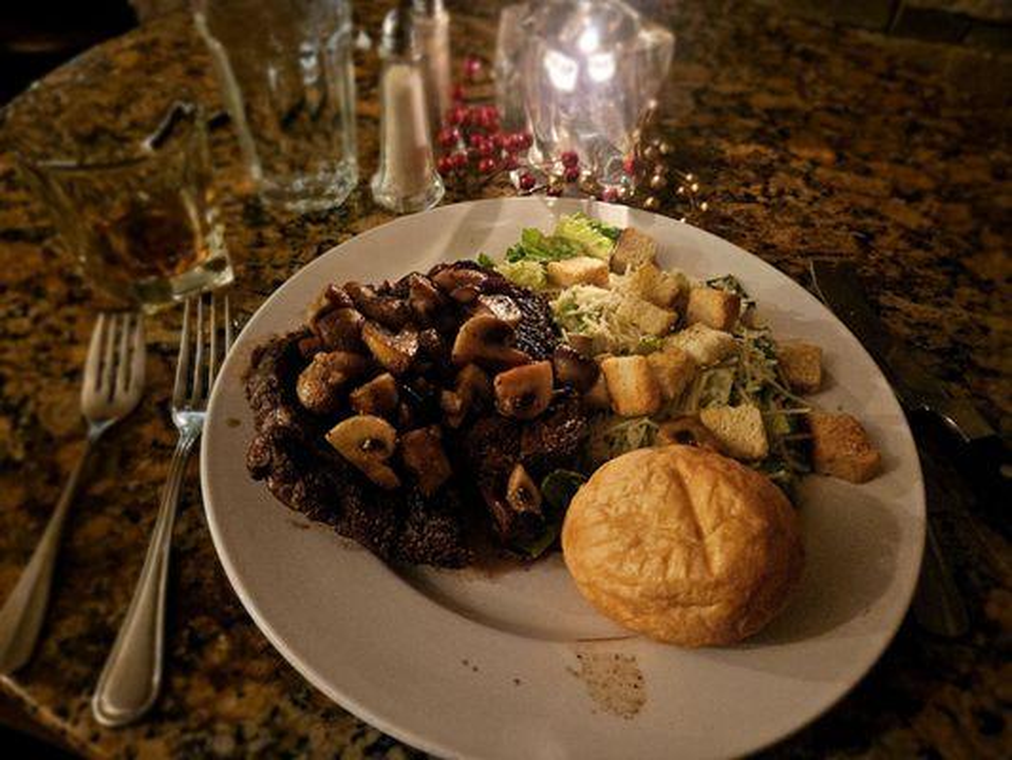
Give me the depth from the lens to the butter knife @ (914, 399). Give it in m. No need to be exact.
Depth: 0.48 meters.
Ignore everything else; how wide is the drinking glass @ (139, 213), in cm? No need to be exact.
It's about 10 centimeters across.
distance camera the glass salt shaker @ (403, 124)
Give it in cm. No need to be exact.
57 centimeters, roughly.
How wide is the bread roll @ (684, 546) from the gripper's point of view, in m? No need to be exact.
Roughly 0.08 meters.
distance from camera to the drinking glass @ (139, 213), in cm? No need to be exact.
I'd estimate 52 centimeters.
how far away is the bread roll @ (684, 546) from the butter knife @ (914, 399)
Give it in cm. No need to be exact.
Just about 16 centimeters.
